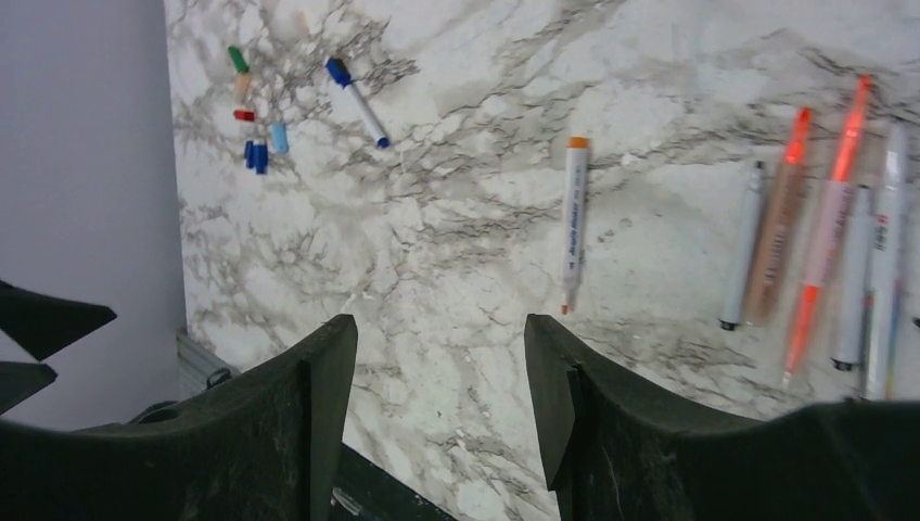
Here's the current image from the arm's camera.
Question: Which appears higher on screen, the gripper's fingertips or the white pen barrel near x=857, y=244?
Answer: the white pen barrel near x=857, y=244

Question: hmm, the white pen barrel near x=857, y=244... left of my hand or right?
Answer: right

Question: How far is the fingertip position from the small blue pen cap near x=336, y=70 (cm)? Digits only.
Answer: 35.2

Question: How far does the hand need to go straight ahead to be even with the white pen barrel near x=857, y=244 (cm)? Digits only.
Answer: 5.5

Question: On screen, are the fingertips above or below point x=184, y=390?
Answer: above

